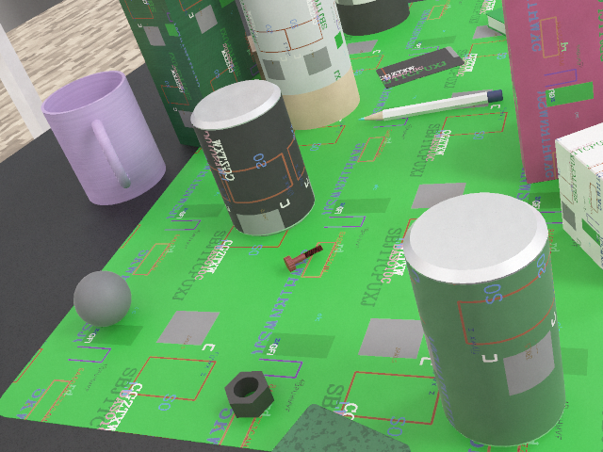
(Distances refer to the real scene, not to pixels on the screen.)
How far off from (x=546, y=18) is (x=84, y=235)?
447 mm

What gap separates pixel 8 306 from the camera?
62.5 centimetres

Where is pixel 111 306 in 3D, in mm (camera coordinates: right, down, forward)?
(-141, 60, 537)

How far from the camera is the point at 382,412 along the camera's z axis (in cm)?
42.0

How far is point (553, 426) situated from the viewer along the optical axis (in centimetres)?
37.6

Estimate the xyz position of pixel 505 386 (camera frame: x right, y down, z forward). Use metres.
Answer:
(0.098, 0.077, 0.349)

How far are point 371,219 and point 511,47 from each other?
6.60 inches

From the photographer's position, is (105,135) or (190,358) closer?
(190,358)

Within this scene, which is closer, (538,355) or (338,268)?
(538,355)

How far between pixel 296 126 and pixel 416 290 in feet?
1.386

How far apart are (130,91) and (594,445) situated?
0.518 m

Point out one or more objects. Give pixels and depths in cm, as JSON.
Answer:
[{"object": "nut", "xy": [252, 401], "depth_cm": 43.7}, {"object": "mug", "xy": [104, 129], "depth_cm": 65.7}]

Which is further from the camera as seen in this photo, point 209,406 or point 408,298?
point 408,298

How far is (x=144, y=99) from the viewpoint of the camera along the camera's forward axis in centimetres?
93.1

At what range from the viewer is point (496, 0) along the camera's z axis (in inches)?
34.27

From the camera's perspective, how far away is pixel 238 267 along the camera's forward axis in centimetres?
57.5

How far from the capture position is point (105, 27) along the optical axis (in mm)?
4428

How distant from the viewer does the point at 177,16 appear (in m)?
0.671
